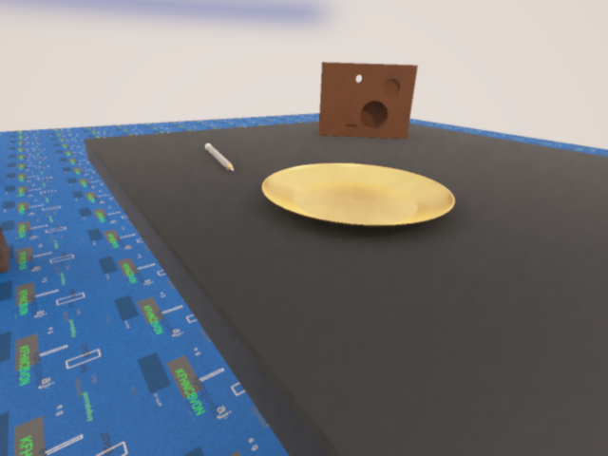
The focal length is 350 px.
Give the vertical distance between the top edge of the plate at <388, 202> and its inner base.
1.1 centimeters
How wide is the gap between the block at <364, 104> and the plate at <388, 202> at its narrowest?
22.2 centimeters
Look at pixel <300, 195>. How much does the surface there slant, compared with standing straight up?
89 deg
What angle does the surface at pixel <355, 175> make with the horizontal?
21 deg
